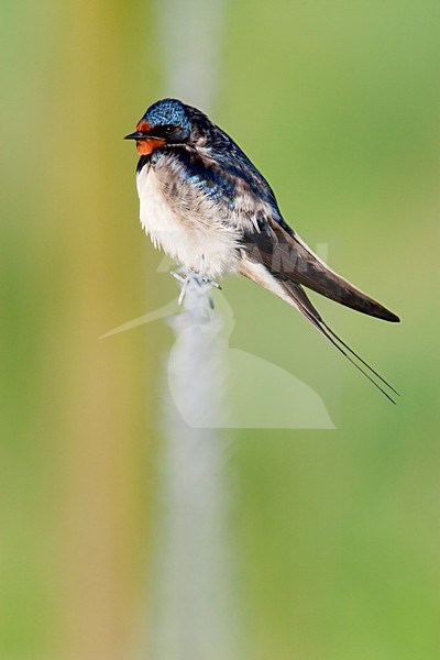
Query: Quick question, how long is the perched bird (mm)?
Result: 163 mm.
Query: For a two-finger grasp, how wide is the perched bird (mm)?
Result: 52 mm.
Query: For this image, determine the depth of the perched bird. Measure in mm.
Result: 509 mm.
